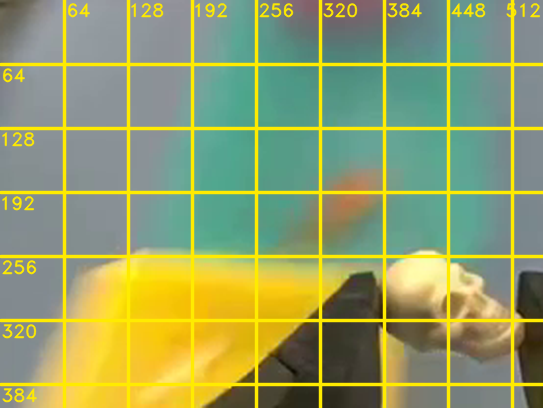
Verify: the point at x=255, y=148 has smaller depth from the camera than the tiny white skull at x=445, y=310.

No

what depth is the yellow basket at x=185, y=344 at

About 29.0 centimeters

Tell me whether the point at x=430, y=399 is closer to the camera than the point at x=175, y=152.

Yes

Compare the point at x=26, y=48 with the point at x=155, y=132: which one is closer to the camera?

The point at x=155, y=132

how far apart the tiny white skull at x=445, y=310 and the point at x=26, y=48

About 41.0 centimeters

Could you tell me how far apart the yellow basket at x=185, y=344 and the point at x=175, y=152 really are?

About 11.9 centimeters

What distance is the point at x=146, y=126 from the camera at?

About 38.3 centimeters

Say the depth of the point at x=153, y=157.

About 36.8 centimeters

